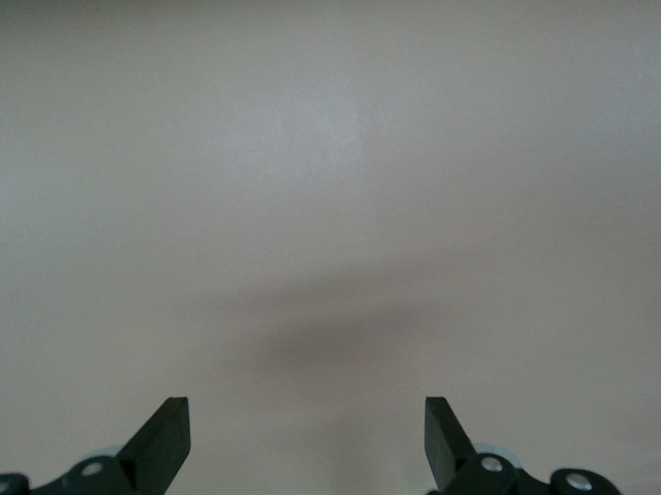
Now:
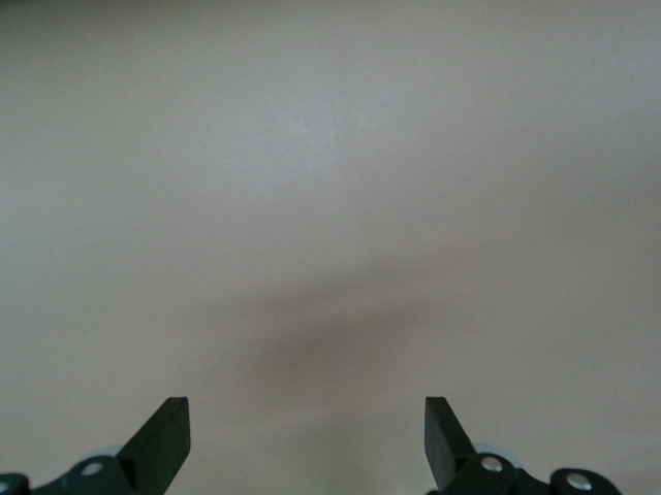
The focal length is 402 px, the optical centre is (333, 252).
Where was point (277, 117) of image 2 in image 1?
[302, 110]
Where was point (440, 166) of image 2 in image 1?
[463, 169]
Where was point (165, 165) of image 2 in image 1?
[187, 153]
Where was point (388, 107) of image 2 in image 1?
[415, 107]
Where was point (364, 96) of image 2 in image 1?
[391, 95]
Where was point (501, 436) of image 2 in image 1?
[506, 442]
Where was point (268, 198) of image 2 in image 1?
[288, 192]
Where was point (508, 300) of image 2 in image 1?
[522, 307]
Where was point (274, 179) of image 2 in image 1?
[296, 174]
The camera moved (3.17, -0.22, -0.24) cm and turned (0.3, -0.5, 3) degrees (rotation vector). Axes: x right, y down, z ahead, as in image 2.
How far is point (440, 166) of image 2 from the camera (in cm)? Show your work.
In image 1: (463, 169)
Lens distortion: small
With the camera's turn undone = (463, 169) rotated by (-0.3, 0.5, -3) degrees = (462, 164)
Disparity in x = 462 − 440 = 22 px
Pixels from centre = 462 − 333 = 129 px
Depth = (focal length × move right − pixels from centre × move ahead) / disparity = (402 × 3.17 − 129 × (-0.24)) / 22 = (1274.34 − (-30.96)) / 22 = 1305.3 / 22 = 59.3 cm
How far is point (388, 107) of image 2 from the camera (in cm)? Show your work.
In image 1: (415, 107)
Lens distortion: small
With the camera's turn undone = (415, 107) rotated by (-0.3, 0.5, -3) degrees = (411, 105)
Disparity in x = 411 − 388 = 23 px
Pixels from centre = 411 − 333 = 78 px
Depth = (focal length × move right − pixels from centre × move ahead) / disparity = (402 × 3.17 − 78 × (-0.24)) / 23 = (1274.34 − (-18.72)) / 23 = 1293.06 / 23 = 56.2 cm
